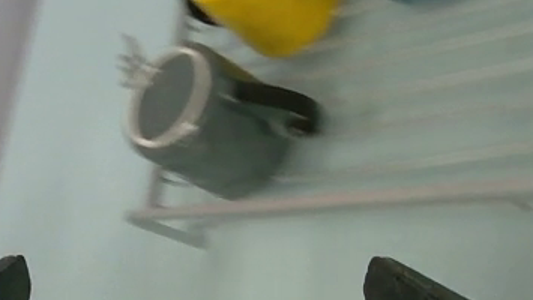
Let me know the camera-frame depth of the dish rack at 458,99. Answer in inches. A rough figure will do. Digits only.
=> 15
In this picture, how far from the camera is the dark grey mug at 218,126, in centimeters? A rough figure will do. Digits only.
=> 37
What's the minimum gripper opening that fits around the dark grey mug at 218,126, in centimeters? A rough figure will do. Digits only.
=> 11
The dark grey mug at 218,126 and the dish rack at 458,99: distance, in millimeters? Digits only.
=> 163
